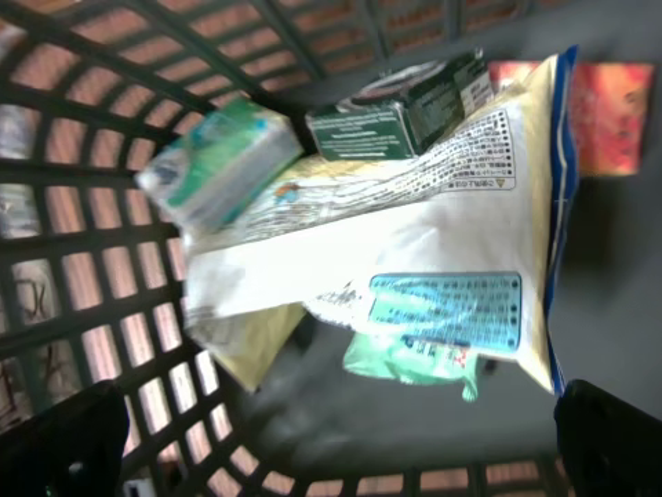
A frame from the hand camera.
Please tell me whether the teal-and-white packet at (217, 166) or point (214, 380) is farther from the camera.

Point (214, 380)

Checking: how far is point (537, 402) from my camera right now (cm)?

About 24.4 cm

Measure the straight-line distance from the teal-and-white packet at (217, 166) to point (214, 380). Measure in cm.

About 13.5 cm

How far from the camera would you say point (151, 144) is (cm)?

About 24.0 cm

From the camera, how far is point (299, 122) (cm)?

About 24.4 cm

